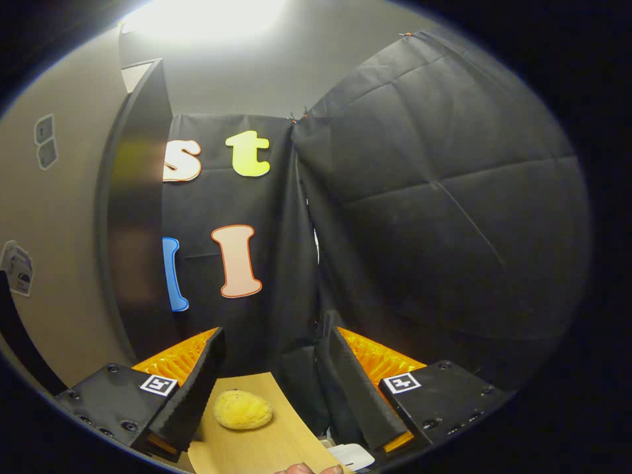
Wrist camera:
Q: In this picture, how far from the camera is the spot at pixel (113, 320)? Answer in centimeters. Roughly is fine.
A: 15 centimeters
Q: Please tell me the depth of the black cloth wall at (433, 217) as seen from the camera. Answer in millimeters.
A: 397 millimeters
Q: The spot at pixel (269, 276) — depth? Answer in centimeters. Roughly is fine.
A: 80 centimeters
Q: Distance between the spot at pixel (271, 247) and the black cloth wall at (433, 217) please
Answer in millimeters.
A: 604 millimeters
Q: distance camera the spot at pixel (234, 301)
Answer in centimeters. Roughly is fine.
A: 72 centimeters
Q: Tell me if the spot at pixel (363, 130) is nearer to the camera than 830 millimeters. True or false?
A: true
